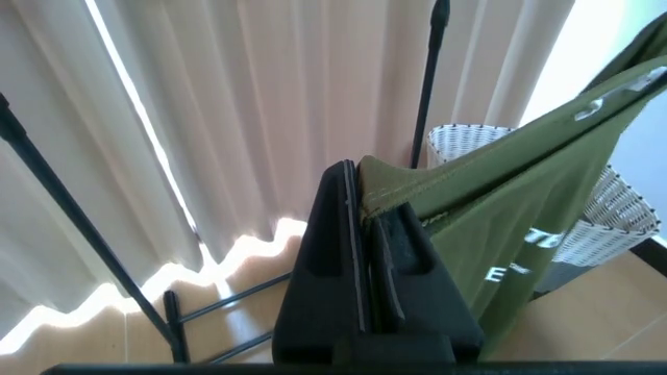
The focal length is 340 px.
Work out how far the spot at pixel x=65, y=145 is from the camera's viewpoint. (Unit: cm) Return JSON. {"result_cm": 78}
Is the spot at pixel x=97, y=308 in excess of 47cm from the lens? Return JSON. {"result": true}
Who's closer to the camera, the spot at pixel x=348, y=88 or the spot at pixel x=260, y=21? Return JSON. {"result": "spot at pixel x=260, y=21"}
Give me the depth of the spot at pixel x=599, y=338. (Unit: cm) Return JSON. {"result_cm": 99}
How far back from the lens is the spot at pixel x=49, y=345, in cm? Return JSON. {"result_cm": 99}
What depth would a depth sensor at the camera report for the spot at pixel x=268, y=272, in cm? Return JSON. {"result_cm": 118}
